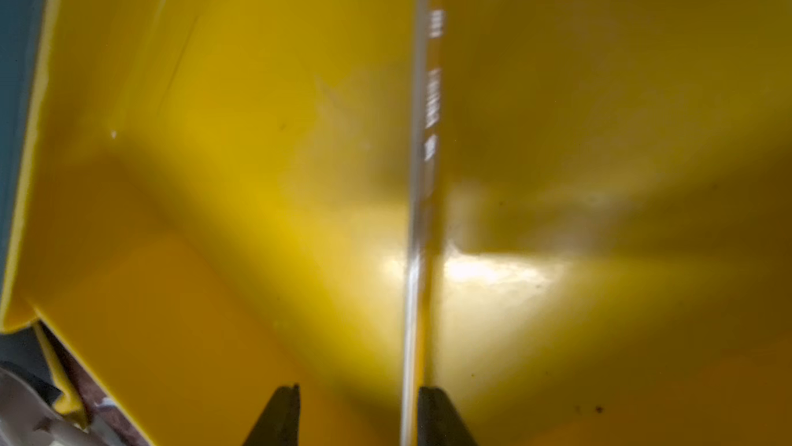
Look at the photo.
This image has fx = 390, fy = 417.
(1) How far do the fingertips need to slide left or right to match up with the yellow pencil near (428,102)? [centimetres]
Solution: Right by 1.9 centimetres.
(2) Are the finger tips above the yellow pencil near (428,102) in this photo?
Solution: No.
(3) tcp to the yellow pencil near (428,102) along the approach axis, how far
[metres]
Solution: 0.043 metres.
